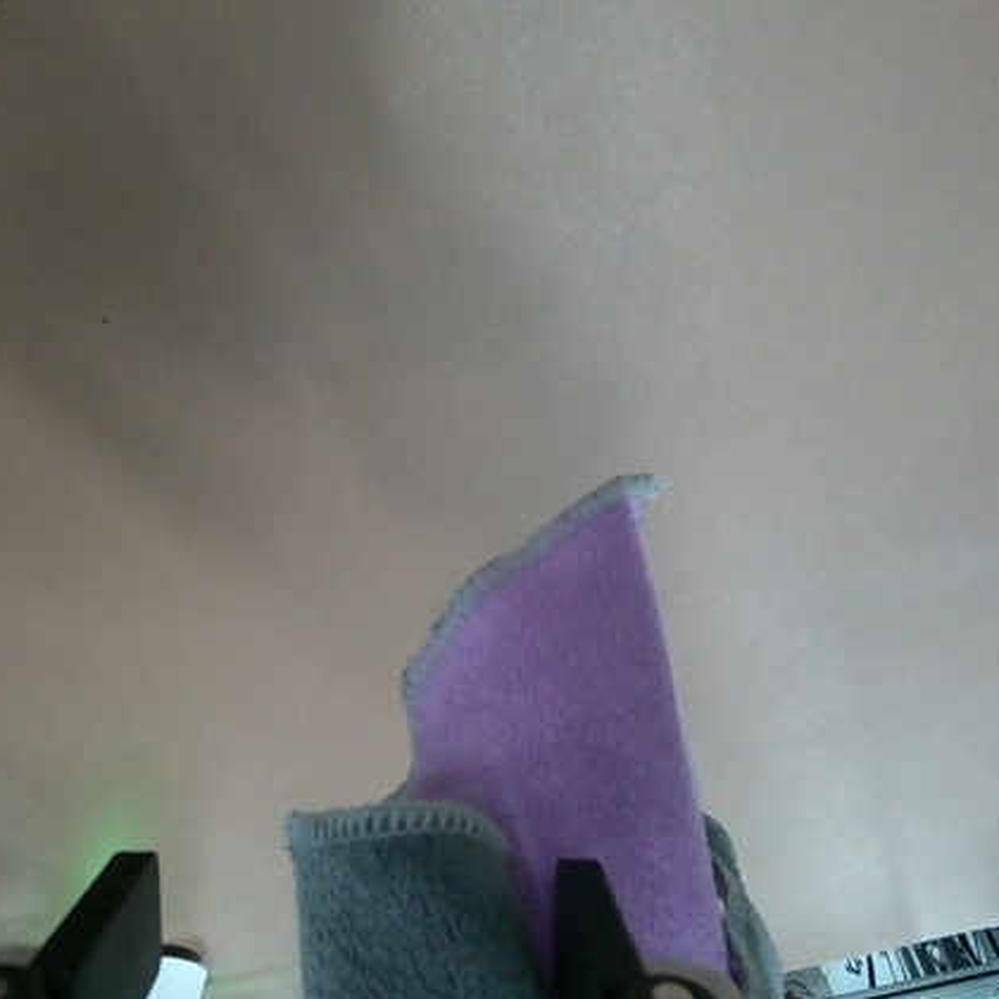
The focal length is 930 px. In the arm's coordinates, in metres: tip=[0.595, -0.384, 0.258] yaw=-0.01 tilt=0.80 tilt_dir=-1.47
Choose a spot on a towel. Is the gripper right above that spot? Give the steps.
Towel: at (541, 695)
Going straight down, the gripper lands at: (293, 206)
Error right in the image ≈ 0.038 m
Error up in the image ≈ 0.025 m, after correcting for the viewing angle (in raw pixels, the point is below the landing spot)
Image right, in the arm's axes = (cos(yaw), sin(yaw)) = (cos(-0.01), sin(-0.01)) = (1.000, -0.010)
Image up, in the arm's axes = (-sin(yaw), cos(yaw)) = (0.010, 1.000)
Move = error right × image right + error up × image up = 0.038 × (1.000, -0.010) + 0.025 × (0.010, 1.000) = (0.038, 0.025) m
Goal = tip + move = (0.595, -0.384) + (0.038, 0.025) = (0.633, -0.359) m
Distance to move = √(0.038² + 0.025²) = 0.045 m
Lined up (within 0.02 m)? 0.045 ≥ 0.02, so no
